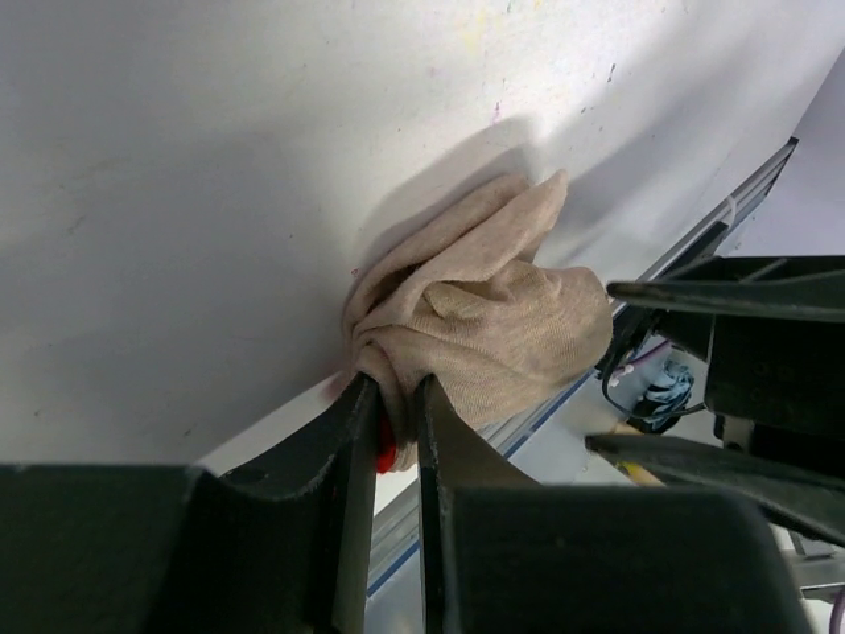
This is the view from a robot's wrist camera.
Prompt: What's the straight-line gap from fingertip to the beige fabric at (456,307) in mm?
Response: The fingertips are 27 mm from the beige fabric.

